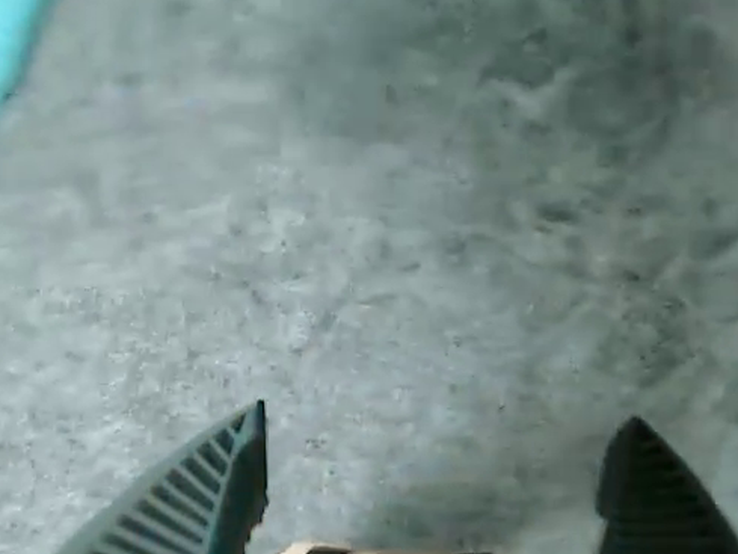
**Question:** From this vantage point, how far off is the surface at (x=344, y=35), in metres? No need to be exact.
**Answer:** Around 0.15 m.

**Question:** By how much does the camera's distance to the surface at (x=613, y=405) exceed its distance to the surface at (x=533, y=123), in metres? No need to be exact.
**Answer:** About 0.05 m.

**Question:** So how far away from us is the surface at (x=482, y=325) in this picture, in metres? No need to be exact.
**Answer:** It's about 0.19 m away.

